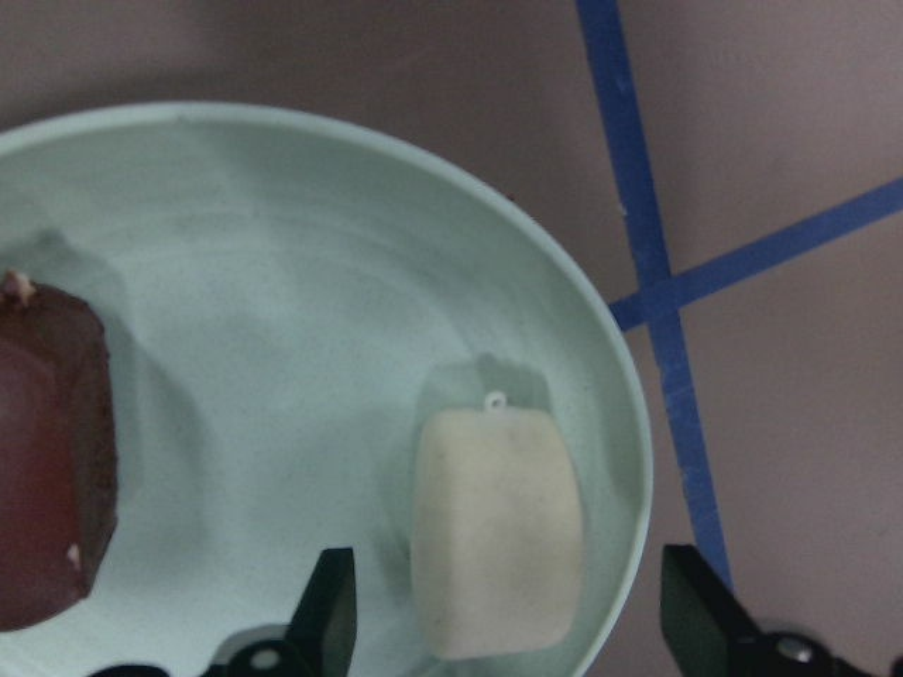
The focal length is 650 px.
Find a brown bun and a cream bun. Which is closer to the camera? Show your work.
Brown bun: at (50, 453), depth: about 11.5 cm
Cream bun: at (495, 533), depth: about 14.7 cm
Compare the depths: 11.5 < 14.7
Closer: brown bun
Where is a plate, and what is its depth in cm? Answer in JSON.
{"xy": [282, 253], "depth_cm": 14.7}
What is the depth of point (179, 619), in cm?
17.2
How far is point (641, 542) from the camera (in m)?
0.173
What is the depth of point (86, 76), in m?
0.129
